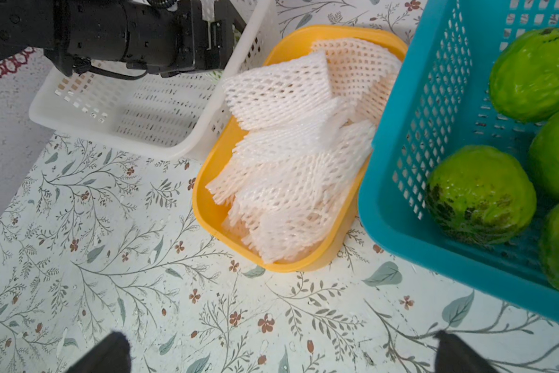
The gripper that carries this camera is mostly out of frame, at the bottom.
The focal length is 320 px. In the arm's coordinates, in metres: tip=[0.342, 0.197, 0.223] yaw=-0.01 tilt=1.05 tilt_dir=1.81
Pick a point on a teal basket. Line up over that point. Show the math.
Teal basket: at (399, 92)
Going straight down, the gripper lands at: (384, 367)
Offset right in the image ≈ 0.052 m
Offset up in the image ≈ 0.165 m
Image right, in the arm's axes = (cos(yaw), sin(yaw)) = (cos(-0.01), sin(-0.01)) = (1.000, -0.010)
Image up, in the arm's axes = (-sin(yaw), cos(yaw)) = (0.010, 1.000)
Move = offset right × image right + offset up × image up = 0.052 × (1.000, -0.010) + 0.165 × (0.010, 1.000) = (0.054, 0.164) m
Target = tip + move = (0.342, 0.197) + (0.054, 0.164) = (0.396, 0.361) m
Distance to move = √(0.054² + 0.164²) = 0.173 m
Lined up already (within 0.02 m)? 0.173 ≥ 0.02, so no
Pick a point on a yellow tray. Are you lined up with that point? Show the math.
Yellow tray: at (207, 199)
Going straight down, the gripper lands at: (384, 367)
Offset right in the image ≈ -0.150 m
Offset up in the image ≈ 0.144 m
Image right, in the arm's axes = (cos(yaw), sin(yaw)) = (cos(-0.01), sin(-0.01)) = (1.000, -0.010)
Image up, in the arm's axes = (-sin(yaw), cos(yaw)) = (0.010, 1.000)
Move = offset right × image right + offset up × image up = -0.150 × (1.000, -0.010) + 0.144 × (0.010, 1.000) = (-0.149, 0.145) m
Target = tip + move = (0.342, 0.197) + (-0.149, 0.145) = (0.193, 0.342) m
Distance to move = √((-0.149)² + 0.145²) = 0.208 m
Lined up (within 0.02 m)? 0.208 ≥ 0.02, so no
